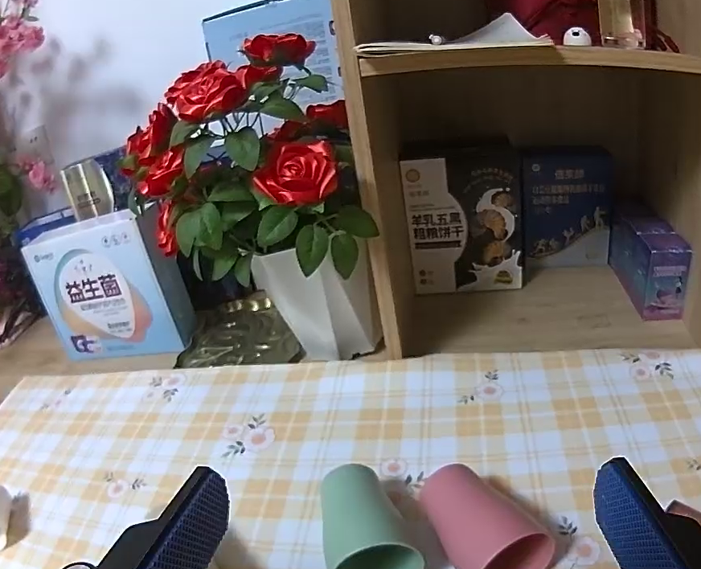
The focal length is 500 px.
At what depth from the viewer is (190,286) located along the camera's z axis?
0.85m

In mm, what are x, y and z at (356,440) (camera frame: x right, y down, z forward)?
(5, 162, 500)

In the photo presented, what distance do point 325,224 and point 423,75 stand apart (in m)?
0.42

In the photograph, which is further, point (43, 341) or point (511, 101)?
point (43, 341)

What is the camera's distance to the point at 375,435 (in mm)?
503

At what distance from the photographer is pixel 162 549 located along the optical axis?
79mm

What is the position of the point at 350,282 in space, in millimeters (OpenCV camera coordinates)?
(0, -3, 603)

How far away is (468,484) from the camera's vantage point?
1.161ft

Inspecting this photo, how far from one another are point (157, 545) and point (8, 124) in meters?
1.27

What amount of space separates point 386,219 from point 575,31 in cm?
35.3

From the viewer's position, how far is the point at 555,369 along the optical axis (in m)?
0.54

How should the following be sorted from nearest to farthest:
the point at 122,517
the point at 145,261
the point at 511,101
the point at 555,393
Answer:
the point at 122,517, the point at 555,393, the point at 145,261, the point at 511,101

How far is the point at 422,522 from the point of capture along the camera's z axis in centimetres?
39.1

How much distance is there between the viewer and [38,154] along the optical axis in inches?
38.68

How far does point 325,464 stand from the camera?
47.7cm

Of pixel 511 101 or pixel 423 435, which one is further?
pixel 511 101

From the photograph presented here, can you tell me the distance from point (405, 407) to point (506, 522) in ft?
0.79

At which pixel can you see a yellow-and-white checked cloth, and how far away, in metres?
(335, 419), 0.535 metres
